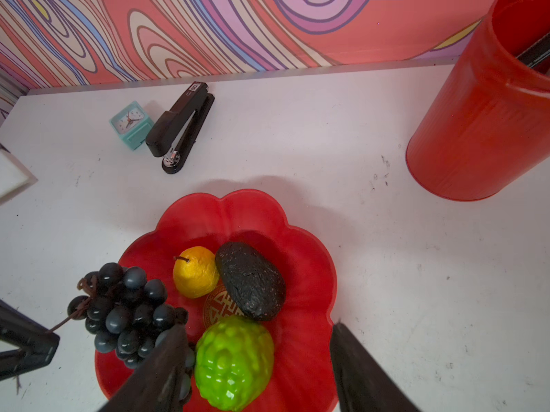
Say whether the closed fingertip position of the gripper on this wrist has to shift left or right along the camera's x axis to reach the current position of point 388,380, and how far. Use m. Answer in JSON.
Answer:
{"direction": "right", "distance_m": 0.040}

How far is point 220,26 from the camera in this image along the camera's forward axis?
377mm

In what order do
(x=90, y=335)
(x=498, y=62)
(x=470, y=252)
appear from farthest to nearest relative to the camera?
1. (x=90, y=335)
2. (x=470, y=252)
3. (x=498, y=62)

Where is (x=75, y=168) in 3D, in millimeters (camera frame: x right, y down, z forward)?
(-366, -64, 399)

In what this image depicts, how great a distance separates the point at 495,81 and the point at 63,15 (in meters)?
0.626

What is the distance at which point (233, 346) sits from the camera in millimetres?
193

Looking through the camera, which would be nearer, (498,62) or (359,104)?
(498,62)

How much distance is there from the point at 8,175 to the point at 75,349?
0.268 meters

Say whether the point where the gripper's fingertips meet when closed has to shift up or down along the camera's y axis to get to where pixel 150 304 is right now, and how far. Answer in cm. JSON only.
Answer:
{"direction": "down", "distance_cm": 3.3}

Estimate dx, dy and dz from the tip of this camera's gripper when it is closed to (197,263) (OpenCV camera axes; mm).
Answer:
(-75, 7, 145)

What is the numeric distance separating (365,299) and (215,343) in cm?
15.9

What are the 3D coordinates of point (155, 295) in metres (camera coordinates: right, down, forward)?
(-0.108, 0.075, 0.200)

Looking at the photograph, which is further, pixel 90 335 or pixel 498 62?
pixel 90 335

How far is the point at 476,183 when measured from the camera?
245 millimetres

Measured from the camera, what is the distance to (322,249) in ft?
0.743

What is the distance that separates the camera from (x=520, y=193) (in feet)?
0.889

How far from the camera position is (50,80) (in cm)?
52.0

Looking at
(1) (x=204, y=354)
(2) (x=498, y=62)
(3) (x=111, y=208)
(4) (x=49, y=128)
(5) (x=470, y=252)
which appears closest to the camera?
(2) (x=498, y=62)

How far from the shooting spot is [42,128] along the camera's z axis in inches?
18.15

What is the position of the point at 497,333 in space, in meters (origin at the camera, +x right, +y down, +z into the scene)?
(0.204, 0.110, 0.229)

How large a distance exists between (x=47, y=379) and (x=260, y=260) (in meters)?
0.314

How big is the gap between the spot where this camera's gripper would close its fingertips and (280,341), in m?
0.175

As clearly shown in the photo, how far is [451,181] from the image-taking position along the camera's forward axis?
0.840ft

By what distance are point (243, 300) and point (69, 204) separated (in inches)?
14.35

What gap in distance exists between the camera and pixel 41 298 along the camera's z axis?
31.4cm

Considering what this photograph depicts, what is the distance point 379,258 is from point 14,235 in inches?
22.56

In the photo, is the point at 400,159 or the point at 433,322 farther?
the point at 400,159
